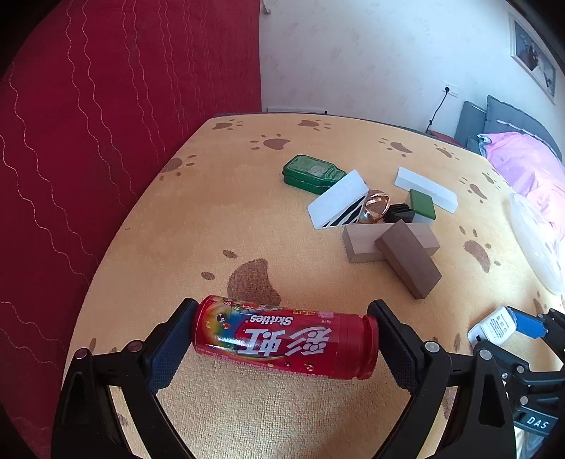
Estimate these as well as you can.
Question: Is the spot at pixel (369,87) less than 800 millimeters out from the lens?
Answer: no

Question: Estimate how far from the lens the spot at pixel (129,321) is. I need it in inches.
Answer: 5.0

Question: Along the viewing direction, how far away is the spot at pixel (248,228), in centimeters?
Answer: 19.1

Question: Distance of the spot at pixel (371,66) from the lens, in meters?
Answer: 1.018

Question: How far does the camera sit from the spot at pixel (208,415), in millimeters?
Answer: 91

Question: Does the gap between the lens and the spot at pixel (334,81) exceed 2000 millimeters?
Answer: no

